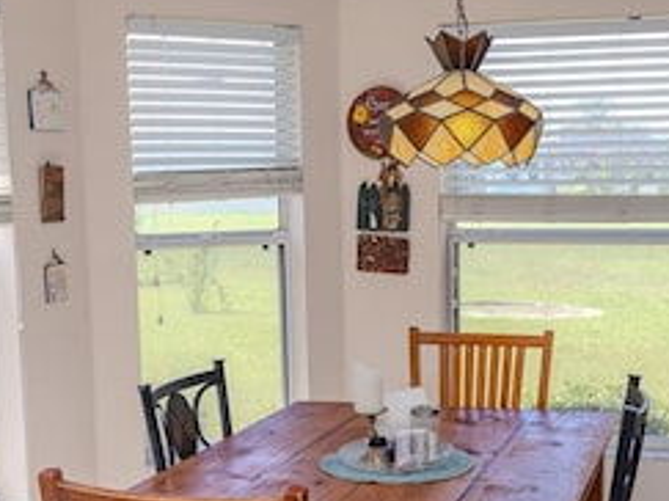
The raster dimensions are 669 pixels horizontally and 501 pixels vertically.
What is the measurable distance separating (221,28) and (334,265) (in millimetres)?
950

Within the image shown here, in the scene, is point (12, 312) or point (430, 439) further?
point (12, 312)

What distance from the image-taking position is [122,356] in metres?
3.81

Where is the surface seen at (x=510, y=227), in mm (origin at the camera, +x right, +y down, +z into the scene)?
(659, -86, 4068)

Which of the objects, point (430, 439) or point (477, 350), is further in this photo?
point (477, 350)

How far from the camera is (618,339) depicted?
402 cm

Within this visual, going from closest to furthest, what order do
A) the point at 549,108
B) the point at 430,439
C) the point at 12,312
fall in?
the point at 430,439, the point at 12,312, the point at 549,108

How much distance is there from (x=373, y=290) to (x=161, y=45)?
117 centimetres

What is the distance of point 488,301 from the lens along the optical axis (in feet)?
13.6

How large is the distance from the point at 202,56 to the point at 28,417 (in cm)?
137

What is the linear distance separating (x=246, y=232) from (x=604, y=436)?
1636 mm

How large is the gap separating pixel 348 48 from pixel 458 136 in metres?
1.85

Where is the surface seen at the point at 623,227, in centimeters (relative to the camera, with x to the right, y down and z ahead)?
(105, -9, 394)

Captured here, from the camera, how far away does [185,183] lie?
389cm

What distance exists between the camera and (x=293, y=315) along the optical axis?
13.6 feet

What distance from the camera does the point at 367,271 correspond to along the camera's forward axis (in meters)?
4.18

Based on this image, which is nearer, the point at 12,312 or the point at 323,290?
the point at 12,312

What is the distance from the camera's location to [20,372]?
343 centimetres

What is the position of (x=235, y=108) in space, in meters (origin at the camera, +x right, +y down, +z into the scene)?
(-0.35, -0.50, 3.99)

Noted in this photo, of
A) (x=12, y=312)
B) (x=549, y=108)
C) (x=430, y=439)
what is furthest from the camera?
(x=549, y=108)

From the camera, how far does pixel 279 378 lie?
4172 mm

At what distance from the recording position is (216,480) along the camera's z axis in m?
2.61

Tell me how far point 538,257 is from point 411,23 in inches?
38.5
